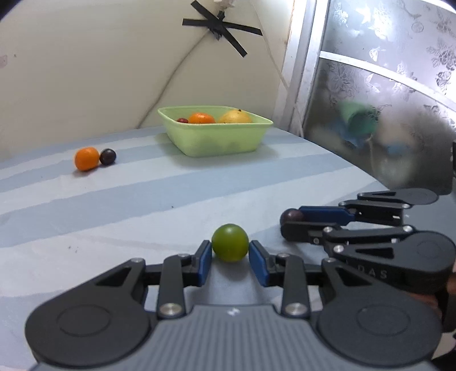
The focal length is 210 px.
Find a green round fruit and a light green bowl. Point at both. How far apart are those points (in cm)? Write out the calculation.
Green round fruit: pixel (229, 243), depth ~ 14.1 cm
Light green bowl: pixel (216, 137), depth ~ 29.1 cm
Difference across the image ~ 11.7 cm
Depth difference = 29.1 - 14.1 = 15.0 cm
Straight-line distance = sqrt(difference across the image**2 + depth difference**2) = sqrt(11.7**2 + 15.0**2) = 19.0 cm
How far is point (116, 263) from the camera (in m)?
0.136
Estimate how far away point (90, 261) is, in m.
0.131
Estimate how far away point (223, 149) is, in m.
0.316
